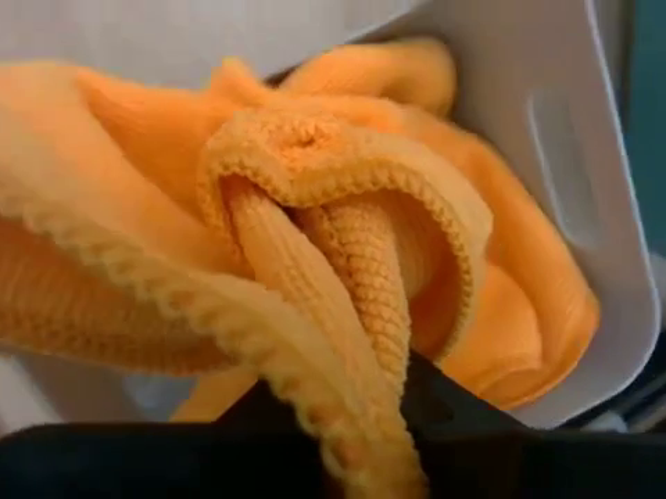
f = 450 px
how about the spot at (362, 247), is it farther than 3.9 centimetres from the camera yes
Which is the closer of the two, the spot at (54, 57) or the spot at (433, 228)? the spot at (433, 228)
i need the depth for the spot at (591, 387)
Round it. 17 centimetres
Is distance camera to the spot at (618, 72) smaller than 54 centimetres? yes
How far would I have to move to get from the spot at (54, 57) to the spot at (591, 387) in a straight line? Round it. 23 centimetres
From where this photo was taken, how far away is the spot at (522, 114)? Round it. 16 centimetres
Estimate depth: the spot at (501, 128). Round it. 16 centimetres
